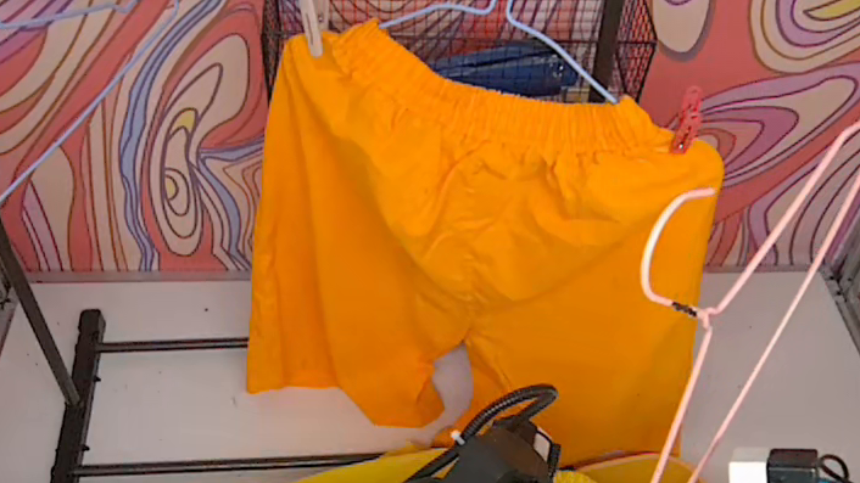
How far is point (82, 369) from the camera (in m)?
1.099
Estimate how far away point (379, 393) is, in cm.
107.7
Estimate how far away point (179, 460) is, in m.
1.014
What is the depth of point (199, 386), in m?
1.100
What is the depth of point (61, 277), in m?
1.260
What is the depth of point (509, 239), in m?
0.817
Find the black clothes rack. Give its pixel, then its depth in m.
(83, 464), 1.043 m
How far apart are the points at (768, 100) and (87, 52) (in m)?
0.789
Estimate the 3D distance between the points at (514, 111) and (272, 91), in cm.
23.8
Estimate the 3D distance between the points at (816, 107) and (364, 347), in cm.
61.7
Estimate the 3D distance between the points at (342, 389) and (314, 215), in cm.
25.3
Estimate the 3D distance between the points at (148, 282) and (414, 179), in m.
0.609
